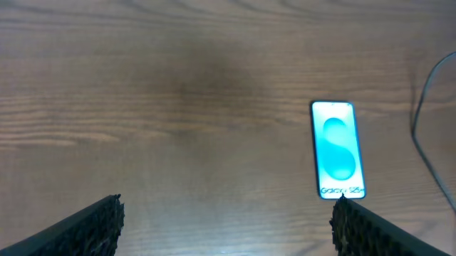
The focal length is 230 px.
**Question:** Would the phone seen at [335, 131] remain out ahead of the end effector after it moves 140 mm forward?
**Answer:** yes

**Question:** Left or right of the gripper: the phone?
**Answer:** right

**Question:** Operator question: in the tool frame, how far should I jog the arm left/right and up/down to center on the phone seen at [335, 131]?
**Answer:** 172 mm right and 97 mm down

